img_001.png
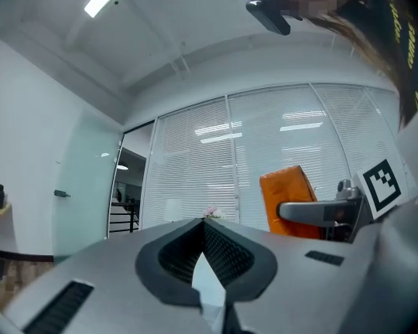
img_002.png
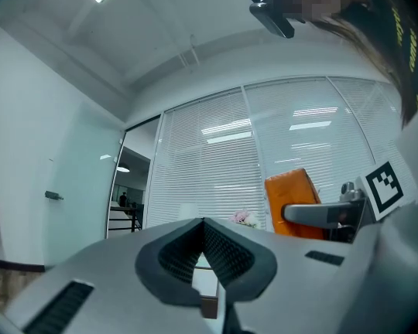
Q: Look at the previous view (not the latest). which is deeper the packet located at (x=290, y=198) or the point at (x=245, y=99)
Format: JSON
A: {"value": "point at (x=245, y=99)"}
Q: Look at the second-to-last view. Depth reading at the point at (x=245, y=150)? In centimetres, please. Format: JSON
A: {"value_cm": 112}
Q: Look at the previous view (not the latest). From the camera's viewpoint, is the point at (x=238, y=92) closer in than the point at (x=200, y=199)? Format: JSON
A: {"value": false}
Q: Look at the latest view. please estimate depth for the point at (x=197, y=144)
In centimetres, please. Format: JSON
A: {"value_cm": 117}
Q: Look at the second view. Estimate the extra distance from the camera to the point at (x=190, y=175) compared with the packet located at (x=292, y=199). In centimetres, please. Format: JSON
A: {"value_cm": 93}
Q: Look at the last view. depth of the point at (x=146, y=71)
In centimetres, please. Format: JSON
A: {"value_cm": 168}
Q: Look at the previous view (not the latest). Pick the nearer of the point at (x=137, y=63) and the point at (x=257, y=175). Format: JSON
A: {"value": "point at (x=257, y=175)"}
